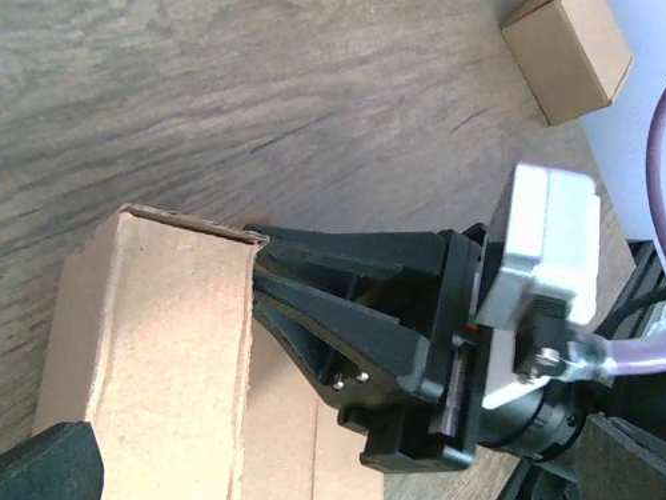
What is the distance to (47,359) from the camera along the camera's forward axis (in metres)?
0.21

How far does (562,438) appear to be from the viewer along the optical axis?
20.5 centimetres

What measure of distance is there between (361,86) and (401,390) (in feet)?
0.82

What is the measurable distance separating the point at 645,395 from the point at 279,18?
28.6 centimetres

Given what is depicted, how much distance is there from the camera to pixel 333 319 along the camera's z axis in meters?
0.18

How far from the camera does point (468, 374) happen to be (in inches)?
7.33

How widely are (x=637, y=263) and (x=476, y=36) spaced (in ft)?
1.15

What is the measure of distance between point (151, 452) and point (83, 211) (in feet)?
0.42

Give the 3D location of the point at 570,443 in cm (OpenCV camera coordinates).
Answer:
(9.7, 7.9, 20.9)

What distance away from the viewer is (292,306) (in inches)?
7.41

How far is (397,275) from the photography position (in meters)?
0.20

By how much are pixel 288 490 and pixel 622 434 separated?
0.747 feet

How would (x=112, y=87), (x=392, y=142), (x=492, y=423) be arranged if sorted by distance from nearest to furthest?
1. (x=492, y=423)
2. (x=112, y=87)
3. (x=392, y=142)

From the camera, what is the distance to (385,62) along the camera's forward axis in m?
0.39

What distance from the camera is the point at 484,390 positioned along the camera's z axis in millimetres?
183

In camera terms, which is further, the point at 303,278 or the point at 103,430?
the point at 303,278

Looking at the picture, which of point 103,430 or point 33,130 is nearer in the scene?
point 103,430

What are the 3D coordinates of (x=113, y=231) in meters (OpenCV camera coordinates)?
(-0.069, -0.006, 0.164)

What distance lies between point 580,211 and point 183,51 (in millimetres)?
224

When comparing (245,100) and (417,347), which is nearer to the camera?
(417,347)

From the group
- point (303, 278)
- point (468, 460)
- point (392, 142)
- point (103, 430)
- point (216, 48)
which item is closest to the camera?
point (103, 430)

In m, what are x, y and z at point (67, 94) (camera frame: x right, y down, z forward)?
(-0.123, -0.072, 0.241)

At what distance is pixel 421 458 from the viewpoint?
0.18 metres
